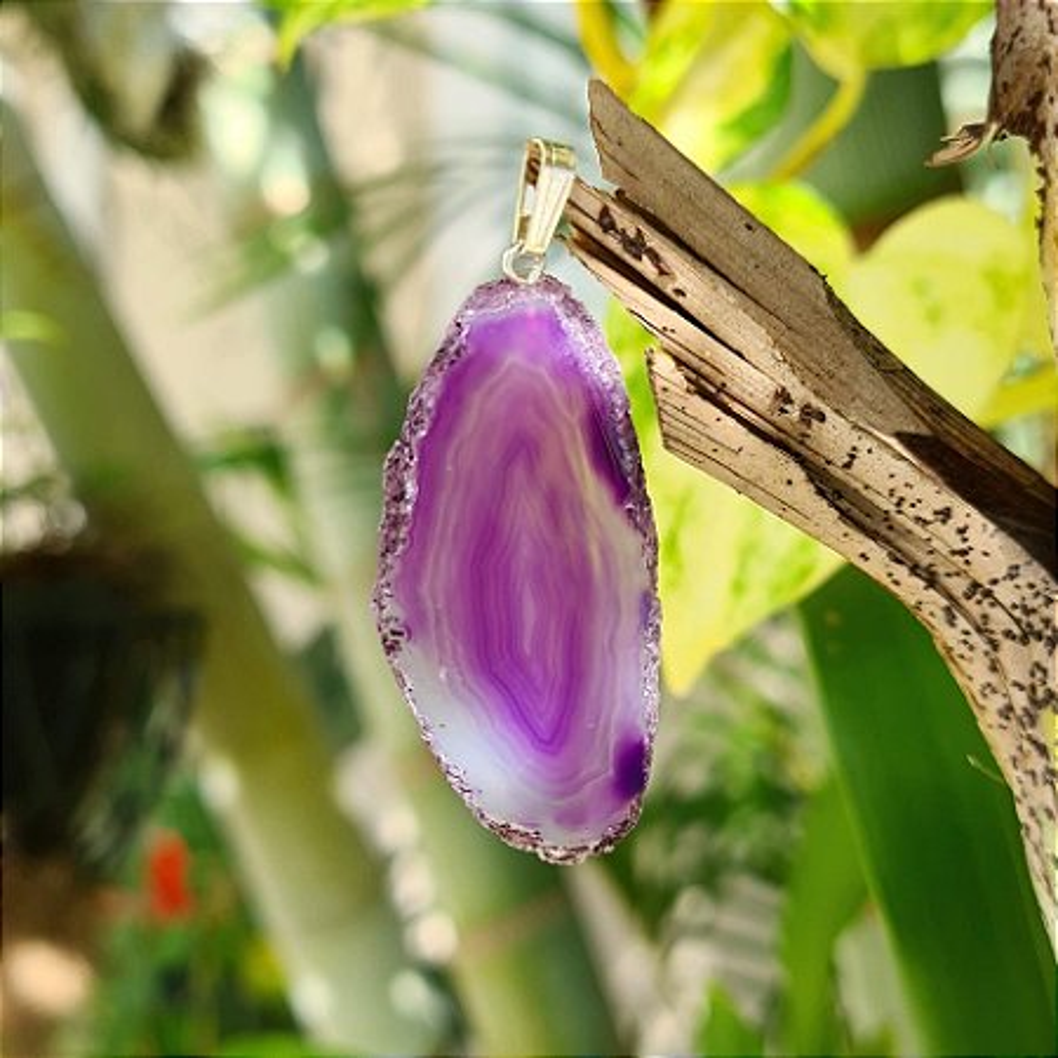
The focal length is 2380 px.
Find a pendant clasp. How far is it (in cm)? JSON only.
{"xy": [539, 208], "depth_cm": 22.1}
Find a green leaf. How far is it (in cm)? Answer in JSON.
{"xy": [701, 509], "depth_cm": 26.1}
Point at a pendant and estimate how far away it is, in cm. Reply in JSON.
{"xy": [523, 565], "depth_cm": 22.8}
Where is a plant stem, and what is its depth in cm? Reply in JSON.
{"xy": [824, 128], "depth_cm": 28.4}
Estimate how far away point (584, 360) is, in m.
0.229
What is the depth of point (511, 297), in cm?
23.1
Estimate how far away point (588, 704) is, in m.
0.230
